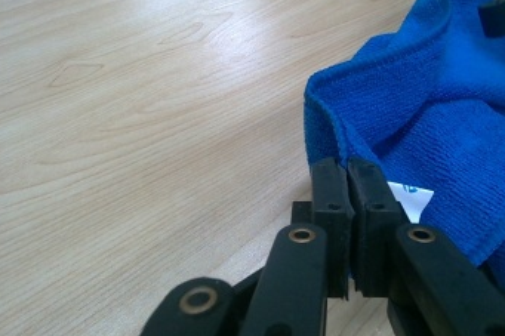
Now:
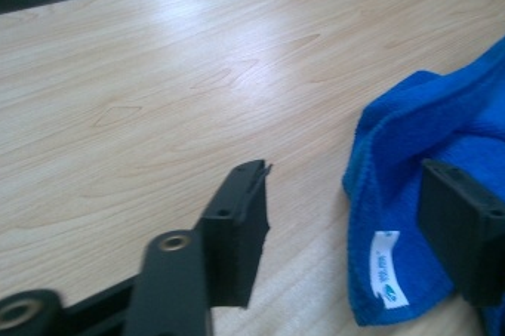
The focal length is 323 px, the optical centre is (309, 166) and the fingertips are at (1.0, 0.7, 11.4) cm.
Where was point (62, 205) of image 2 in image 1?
[17, 172]
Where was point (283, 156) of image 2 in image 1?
[261, 116]
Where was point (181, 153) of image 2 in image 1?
[149, 114]
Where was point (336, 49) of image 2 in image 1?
[318, 1]
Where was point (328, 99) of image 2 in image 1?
[308, 56]
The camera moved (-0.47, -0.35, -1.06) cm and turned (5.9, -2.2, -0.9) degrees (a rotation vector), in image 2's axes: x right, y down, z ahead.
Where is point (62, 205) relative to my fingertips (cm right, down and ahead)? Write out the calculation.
Match in image 1: (17, 172)
Lens distortion: small
Corrected for the turn = (17, 172) rotated by (-5.9, 2.2, 0.9) degrees = (37, 200)
Parallax in x = 37 - 62 = -25 px
Pixels from centre = 37 - 309 = -272 px
Depth = (focal length * move right - pixels from centre * move ahead) / parallax = (323 * (-0.47) - (-272) * (-1.06)) / (-25) = (-151.81 - 288.32) / (-25) = -440.13 / (-25) = 17.6 cm
Right of the camera ≈ -13.6 cm
Down from the camera ≈ 2.2 cm
From the fingertips = (right, down, depth) - fingertips = (-13.6, 2.2, 17.6) - (1.0, 0.7, 11.4) = (-14.6, 1.5, 6.2) cm
If I closed now, would that point be between the fingertips? no
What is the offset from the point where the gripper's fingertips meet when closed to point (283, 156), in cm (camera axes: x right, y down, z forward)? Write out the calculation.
Match in image 1: (261, 116)
Lens distortion: small
Corrected for the turn = (261, 116) rotated by (-5.9, 2.2, 0.9) degrees = (275, 149)
Parallax in x = 275 - 283 = -8 px, too small to triangulate
Depth ≈ 20.4 cm
Right of the camera = (x - centre x) * depth / focal length = (283 - 309) * 20.4 / 323 = -1.6 cm
Down from the camera = (y - centre y) * depth / focal length = (156 - 166) * 20.4 / 323 = -0.6 cm
From the fingertips = (right, down, depth) - fingertips = (-1.6, -0.6, 20.4) - (1.0, 0.7, 11.4) = (-2.6, -1.3, 9.0) cm
If I closed now, would that point be between the fingertips? no
